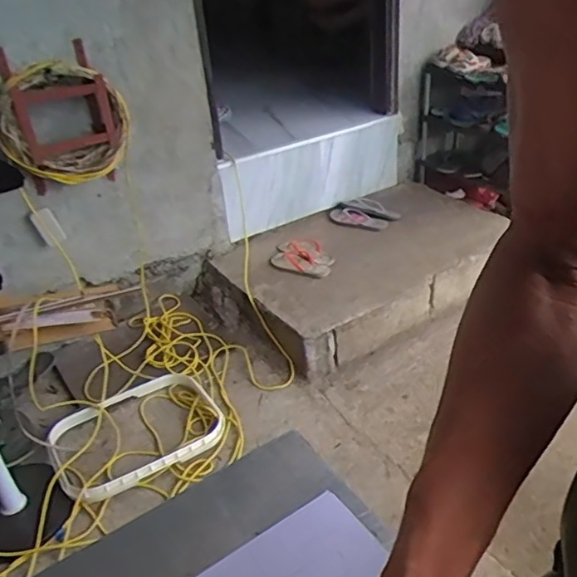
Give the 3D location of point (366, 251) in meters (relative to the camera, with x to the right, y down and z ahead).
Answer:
(0.287, -0.135, 2.125)

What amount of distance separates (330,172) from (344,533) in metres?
2.093

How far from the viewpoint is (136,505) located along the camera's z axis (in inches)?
57.04

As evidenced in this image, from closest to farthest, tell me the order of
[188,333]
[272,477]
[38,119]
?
[272,477] → [38,119] → [188,333]

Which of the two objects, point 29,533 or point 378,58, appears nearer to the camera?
point 29,533

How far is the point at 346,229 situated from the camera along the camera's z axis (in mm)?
2301

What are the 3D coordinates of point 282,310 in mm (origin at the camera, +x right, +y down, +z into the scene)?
(-18, 68, 1805)

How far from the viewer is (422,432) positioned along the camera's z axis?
5.116 ft

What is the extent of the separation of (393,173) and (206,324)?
115.3cm

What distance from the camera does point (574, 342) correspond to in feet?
1.137

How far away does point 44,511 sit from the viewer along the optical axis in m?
1.376

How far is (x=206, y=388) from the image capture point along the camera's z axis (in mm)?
1783

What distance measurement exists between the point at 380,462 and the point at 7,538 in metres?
0.901

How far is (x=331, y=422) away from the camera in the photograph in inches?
64.58

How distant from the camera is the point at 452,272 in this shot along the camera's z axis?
1.986 metres

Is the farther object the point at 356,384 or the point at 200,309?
the point at 200,309

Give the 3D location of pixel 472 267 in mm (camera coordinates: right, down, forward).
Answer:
(649, -73, 2031)

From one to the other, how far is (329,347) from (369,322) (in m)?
0.173

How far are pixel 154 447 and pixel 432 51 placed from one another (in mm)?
2023

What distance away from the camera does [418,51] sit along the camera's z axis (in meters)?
2.477

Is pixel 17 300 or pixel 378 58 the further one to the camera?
pixel 378 58

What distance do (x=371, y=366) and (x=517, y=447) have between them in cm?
149.7

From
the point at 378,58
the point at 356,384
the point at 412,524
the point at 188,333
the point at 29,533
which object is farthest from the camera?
the point at 378,58
